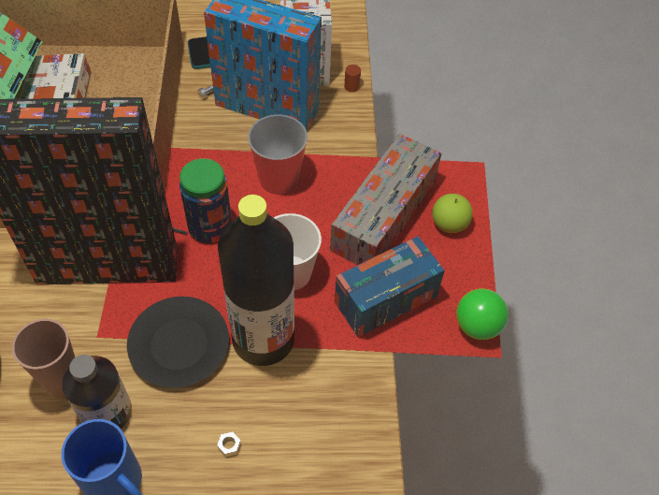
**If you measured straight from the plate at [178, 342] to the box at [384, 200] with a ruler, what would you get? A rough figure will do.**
36 cm

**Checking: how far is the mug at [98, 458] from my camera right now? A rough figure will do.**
102 cm

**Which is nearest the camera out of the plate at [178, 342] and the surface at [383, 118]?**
the plate at [178, 342]

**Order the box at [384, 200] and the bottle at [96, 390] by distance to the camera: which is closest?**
the bottle

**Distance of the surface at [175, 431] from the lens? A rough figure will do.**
104 cm

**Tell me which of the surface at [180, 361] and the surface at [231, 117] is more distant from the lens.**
the surface at [231, 117]

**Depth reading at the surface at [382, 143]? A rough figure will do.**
218 cm

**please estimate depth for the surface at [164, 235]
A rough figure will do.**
107 cm

